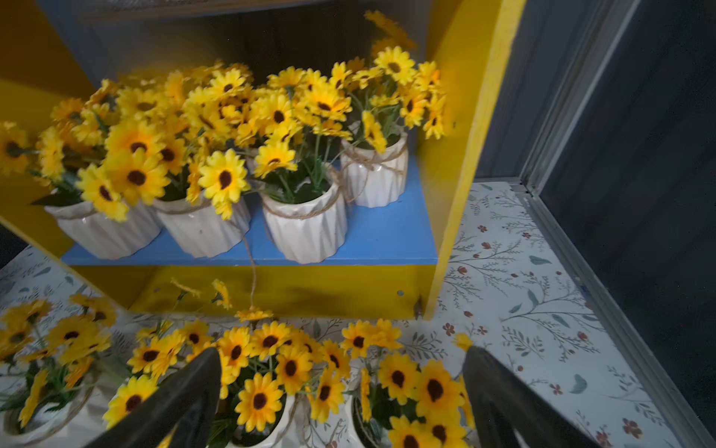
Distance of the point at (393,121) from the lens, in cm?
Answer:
30
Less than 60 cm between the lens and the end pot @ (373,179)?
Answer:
Yes
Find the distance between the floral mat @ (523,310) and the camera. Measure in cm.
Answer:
38
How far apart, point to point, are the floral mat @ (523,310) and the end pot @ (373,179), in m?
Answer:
0.30
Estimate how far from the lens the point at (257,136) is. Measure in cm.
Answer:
26
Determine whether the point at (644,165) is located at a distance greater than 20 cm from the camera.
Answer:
Yes
